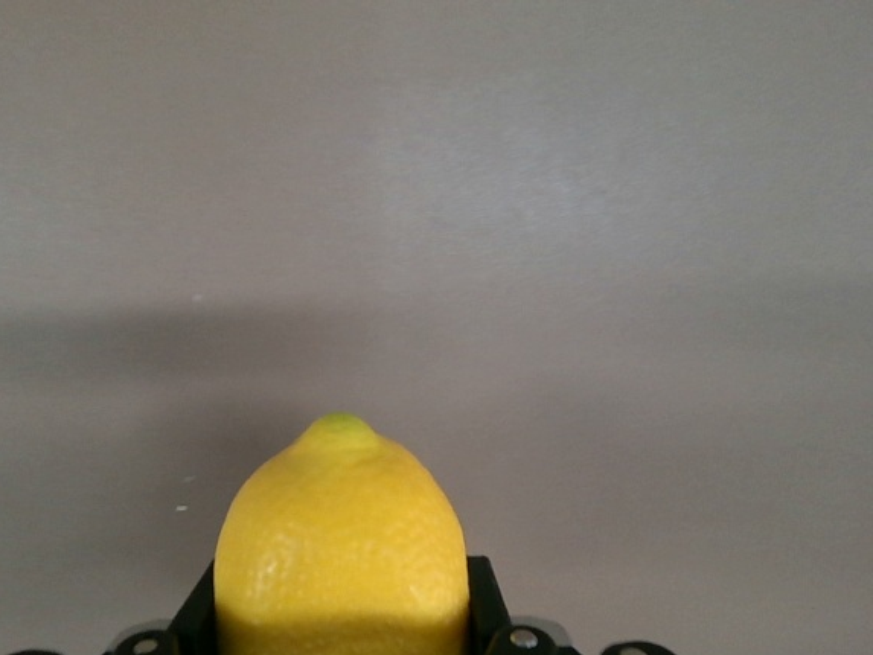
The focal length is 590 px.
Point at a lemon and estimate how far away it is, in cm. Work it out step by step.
Position in the image: (340, 575)
Edge pixels: (215, 571), (465, 571)
Span in pixels = 465 - 215 = 250 px
Actual span: about 5.7 cm
Depth = focal length * actual span / span in pixels = 590 * 5.7 / 250 = 13.5 cm
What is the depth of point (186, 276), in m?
0.256
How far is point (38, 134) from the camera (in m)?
0.242
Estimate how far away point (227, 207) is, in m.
0.251
